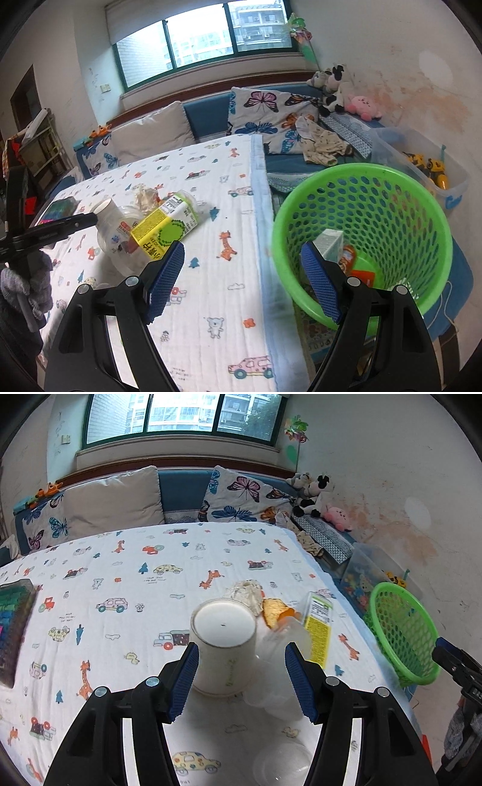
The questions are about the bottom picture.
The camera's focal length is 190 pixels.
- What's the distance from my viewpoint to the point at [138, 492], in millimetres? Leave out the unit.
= 743
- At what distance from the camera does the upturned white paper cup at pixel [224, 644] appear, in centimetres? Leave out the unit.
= 12.9
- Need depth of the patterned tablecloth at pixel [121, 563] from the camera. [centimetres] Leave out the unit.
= 28.9
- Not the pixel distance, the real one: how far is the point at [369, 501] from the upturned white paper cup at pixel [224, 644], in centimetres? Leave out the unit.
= 124.9
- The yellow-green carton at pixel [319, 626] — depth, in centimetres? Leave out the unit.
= 20.0
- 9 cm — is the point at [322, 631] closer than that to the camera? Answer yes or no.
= no
